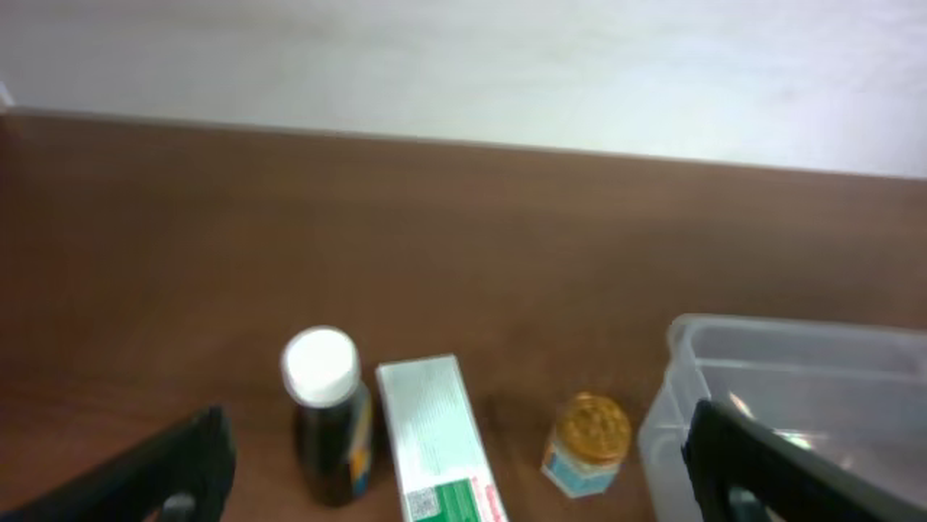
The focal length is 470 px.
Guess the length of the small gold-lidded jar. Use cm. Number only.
6.1
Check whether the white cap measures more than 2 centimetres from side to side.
Yes.
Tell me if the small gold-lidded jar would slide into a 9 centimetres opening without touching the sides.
Yes.
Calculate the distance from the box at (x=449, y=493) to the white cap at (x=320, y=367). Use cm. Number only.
10.2
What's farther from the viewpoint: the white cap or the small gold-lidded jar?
small gold-lidded jar
